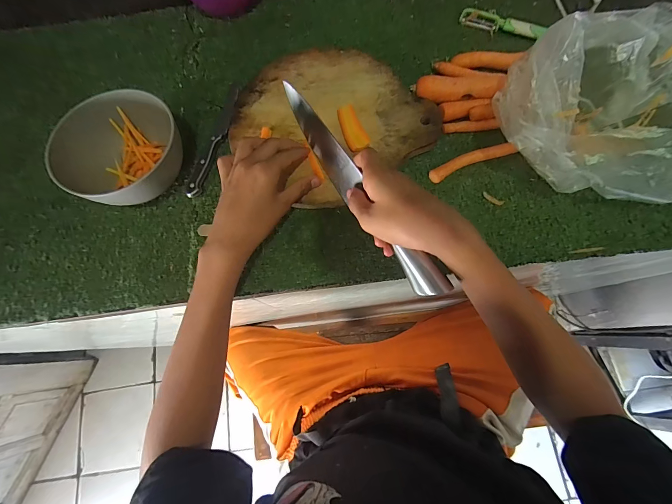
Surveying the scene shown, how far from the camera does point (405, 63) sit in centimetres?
44.8

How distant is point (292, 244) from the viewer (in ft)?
1.260

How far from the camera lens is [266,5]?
0.493 metres

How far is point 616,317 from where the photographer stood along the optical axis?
1044mm

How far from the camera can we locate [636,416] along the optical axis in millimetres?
1023

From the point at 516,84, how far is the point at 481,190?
0.384 feet

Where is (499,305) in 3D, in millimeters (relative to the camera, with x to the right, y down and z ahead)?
(144, 47, 276)

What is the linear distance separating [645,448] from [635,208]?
26.2 cm

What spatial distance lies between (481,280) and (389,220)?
9.4 cm

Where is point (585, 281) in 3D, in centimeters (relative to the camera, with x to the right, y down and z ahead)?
(89.0, 10.4, 112.2)

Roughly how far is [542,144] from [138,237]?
18.51 inches

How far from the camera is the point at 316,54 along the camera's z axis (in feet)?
1.445

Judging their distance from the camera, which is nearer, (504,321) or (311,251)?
(504,321)

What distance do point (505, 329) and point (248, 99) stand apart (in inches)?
16.37

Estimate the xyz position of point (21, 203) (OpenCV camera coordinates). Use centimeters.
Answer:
(-42.5, -6.5, 42.5)

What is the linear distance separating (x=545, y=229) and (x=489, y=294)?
0.535ft

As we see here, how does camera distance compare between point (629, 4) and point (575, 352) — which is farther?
point (629, 4)

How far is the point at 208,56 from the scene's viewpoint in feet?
1.559

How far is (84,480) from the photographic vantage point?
1244 millimetres

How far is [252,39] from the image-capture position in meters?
0.477

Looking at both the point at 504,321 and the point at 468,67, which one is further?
the point at 468,67

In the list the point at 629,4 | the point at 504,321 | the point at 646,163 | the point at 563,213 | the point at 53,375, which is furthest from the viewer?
the point at 53,375

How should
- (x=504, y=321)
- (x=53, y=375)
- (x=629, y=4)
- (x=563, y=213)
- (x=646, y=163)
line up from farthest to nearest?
(x=53, y=375)
(x=629, y=4)
(x=563, y=213)
(x=646, y=163)
(x=504, y=321)
